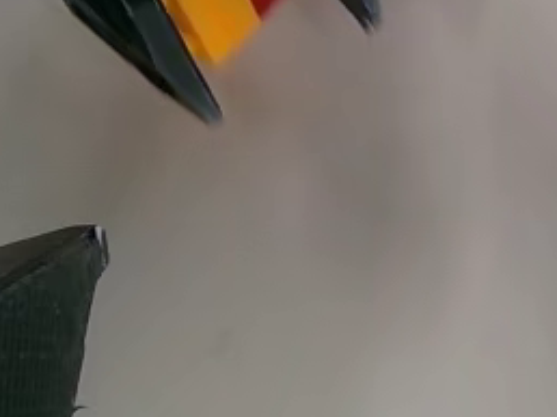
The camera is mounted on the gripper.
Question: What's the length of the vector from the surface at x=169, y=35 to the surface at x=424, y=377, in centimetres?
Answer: 9.4 cm.

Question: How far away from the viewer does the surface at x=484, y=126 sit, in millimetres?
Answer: 226 mm.

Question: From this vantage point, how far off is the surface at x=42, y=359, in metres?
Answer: 0.085 m.

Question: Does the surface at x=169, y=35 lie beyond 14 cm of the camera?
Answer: Yes.

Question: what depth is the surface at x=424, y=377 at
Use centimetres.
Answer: 19.4 cm.

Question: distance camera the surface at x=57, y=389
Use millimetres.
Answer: 89 mm.

